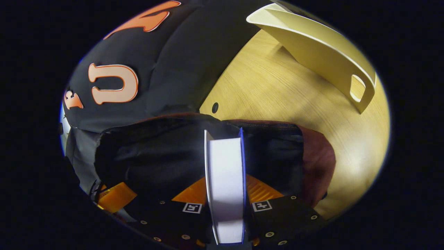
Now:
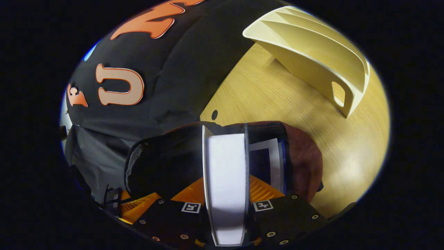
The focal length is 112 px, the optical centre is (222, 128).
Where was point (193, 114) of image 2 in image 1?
[191, 108]
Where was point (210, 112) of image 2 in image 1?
[210, 105]
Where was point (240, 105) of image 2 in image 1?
[244, 97]
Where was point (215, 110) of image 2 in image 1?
[216, 103]
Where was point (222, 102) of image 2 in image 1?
[223, 94]
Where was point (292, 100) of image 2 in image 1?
[303, 92]
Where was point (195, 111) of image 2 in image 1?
[194, 105]
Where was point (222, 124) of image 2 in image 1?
[223, 118]
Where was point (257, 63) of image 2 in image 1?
[260, 53]
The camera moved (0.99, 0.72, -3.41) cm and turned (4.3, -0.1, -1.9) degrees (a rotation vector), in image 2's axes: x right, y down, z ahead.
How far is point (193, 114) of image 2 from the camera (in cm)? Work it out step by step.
In image 1: (191, 108)
Lens distortion: small
With the camera's turn undone = (191, 108) rotated by (-4.3, 0.1, 1.9) degrees = (192, 116)
Parallax in y = 116 − 114 = 2 px, too small to triangulate
Depth by eye ≈ 65.8 cm
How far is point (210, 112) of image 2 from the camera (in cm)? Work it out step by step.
In image 1: (210, 105)
Lens distortion: small
With the camera's turn undone = (210, 105) rotated by (-4.3, 0.1, 1.9) degrees = (211, 113)
Parallax in x = 211 − 210 = 1 px, too small to triangulate
Depth by eye ≈ 58.5 cm
